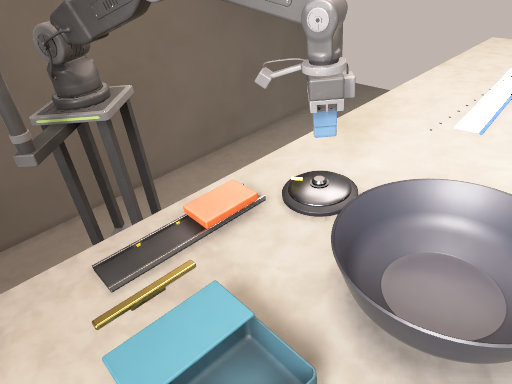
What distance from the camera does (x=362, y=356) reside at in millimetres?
466

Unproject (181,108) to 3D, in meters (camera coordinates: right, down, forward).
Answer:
(-0.450, -0.504, 2.364)

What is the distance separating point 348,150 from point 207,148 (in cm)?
181.3

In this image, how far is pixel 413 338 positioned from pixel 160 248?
1.367ft

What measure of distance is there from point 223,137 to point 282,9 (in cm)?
205.0

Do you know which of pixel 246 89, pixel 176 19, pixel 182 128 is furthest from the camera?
pixel 246 89

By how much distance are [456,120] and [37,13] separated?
5.690 feet

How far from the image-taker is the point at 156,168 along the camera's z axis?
7.873 feet

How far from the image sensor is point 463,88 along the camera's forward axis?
1122mm

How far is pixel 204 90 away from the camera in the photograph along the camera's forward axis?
7.961 ft

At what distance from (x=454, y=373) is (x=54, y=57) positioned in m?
0.933

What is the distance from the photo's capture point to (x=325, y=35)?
1.876 feet

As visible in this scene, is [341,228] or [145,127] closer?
[341,228]

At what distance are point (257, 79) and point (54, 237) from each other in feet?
5.836

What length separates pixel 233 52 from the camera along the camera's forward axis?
2468mm

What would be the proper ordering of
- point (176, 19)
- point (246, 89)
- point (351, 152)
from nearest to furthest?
point (351, 152) < point (176, 19) < point (246, 89)

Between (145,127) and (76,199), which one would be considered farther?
(145,127)

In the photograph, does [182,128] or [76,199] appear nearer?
[76,199]

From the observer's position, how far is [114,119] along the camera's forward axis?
211.1 cm

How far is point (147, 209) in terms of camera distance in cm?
215.7

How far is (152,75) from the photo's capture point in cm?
216.4

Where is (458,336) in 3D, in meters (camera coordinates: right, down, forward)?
(0.242, 0.173, 0.468)

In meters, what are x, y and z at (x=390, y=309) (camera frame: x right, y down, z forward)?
(0.174, 0.152, 0.508)
